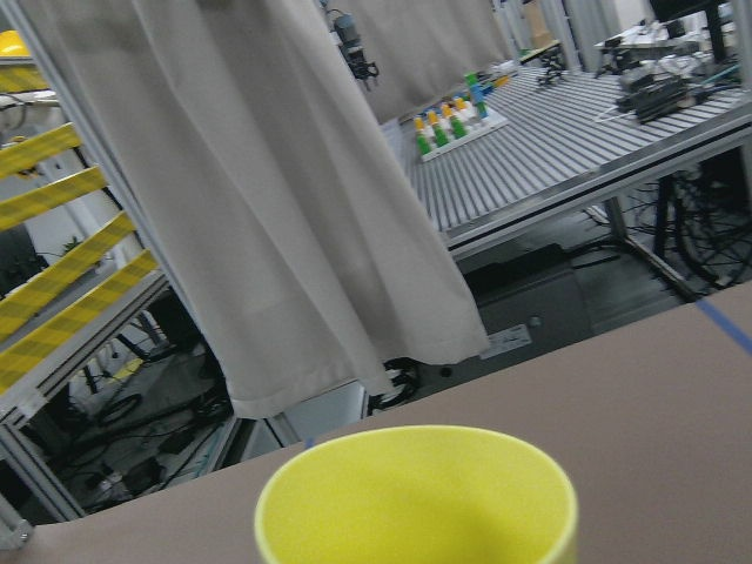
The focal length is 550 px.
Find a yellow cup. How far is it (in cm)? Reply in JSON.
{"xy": [427, 494], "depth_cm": 16.4}
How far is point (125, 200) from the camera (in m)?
1.107
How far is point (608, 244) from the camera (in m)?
2.200
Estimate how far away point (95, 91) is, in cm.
101.3
